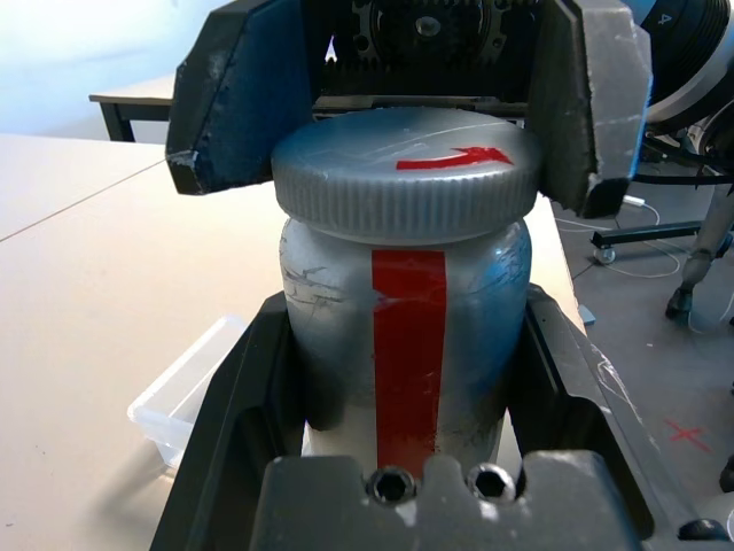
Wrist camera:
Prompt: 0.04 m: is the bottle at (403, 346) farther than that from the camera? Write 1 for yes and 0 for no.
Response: 1

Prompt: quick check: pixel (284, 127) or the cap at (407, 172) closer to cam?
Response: cap at (407, 172)

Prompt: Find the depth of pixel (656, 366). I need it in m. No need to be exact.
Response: 1.40

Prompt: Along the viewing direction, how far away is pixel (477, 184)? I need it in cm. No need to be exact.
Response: 7

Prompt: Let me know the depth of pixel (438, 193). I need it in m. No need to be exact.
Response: 0.07

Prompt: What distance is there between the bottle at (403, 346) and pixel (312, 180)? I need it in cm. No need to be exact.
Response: 3

